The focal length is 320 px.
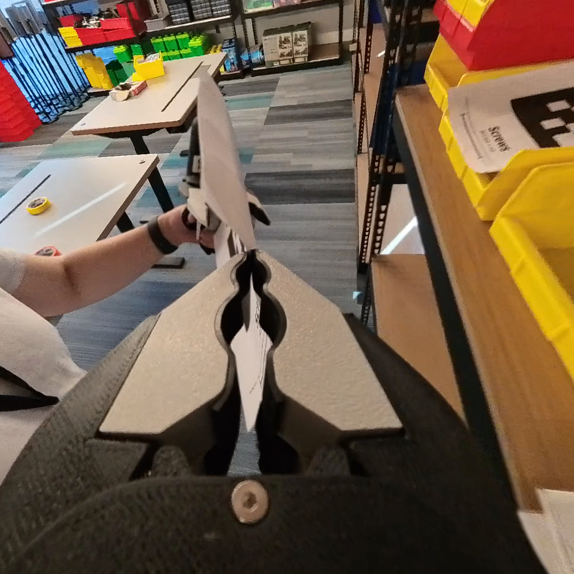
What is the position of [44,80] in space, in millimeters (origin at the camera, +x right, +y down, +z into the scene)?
(-3487, -2951, 4089)

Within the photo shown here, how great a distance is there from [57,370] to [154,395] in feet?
1.20

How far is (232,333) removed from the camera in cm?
10.6

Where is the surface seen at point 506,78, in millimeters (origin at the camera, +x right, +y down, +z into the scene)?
(299, -291, 468)

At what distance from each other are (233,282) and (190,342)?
1.27 inches

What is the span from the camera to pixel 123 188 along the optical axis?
1396 millimetres

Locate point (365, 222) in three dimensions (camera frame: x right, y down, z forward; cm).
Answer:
(37.8, -33.1, 165.1)

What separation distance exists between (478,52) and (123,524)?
613 mm

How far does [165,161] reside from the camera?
305.8cm

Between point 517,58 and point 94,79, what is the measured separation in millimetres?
6003

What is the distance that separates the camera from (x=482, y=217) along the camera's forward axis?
425 millimetres

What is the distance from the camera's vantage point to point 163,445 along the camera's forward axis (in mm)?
61

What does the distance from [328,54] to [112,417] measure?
5237 mm

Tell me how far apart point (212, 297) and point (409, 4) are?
73.8 centimetres

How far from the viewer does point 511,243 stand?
0.34 metres

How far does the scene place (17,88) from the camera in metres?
3.78

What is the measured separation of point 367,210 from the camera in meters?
1.60

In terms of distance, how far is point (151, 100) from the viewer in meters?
2.00
